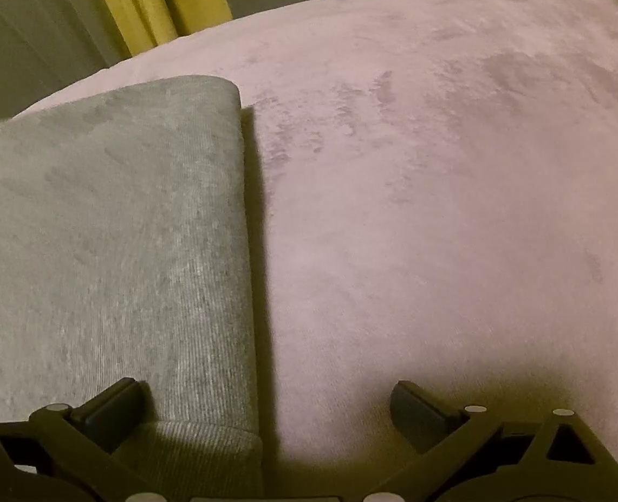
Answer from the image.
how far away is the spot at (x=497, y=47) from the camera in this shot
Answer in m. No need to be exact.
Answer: 0.30m.
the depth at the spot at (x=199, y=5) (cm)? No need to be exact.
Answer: 102cm.
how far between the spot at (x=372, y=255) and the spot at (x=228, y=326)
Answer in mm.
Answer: 82mm.
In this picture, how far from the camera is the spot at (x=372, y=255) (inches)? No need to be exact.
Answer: 8in.
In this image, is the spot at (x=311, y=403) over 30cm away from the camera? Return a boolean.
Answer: False
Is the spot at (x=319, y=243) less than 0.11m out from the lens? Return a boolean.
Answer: False
